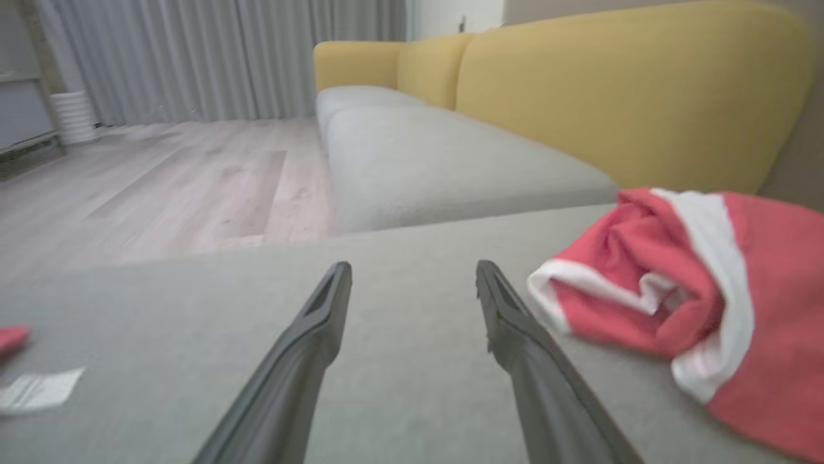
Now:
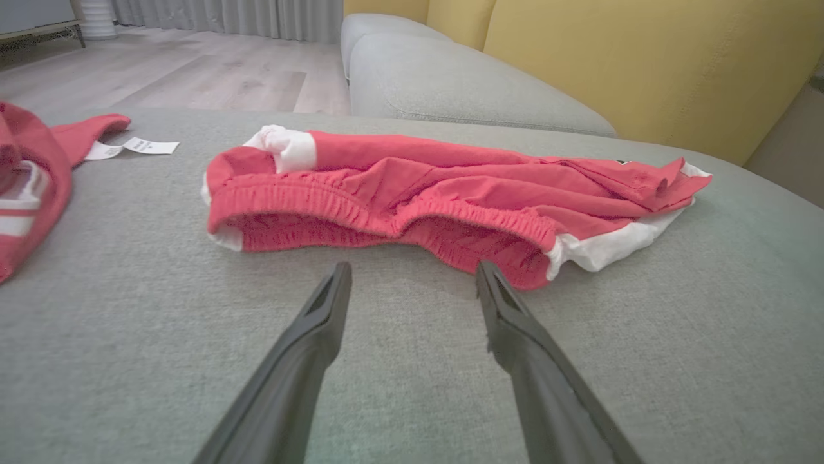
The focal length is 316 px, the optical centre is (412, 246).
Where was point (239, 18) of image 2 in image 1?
[218, 105]
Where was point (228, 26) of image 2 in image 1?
[208, 114]
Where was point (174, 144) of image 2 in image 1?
[75, 376]
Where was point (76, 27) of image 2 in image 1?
[55, 137]
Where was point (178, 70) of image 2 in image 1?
[158, 167]
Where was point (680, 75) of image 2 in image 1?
[674, 119]
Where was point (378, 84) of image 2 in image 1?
[354, 173]
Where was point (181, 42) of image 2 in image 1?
[162, 136]
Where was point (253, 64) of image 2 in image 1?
[234, 148]
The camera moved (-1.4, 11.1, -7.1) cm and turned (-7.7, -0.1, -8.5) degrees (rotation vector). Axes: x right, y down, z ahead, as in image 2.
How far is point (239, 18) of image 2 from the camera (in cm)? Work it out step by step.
Match in image 1: (218, 105)
Lens distortion: too large to triangulate
Estimated depth: about 286.5 cm
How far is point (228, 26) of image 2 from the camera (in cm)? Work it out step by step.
Match in image 1: (208, 114)
Lens distortion: too large to triangulate
Estimated depth: about 288.3 cm
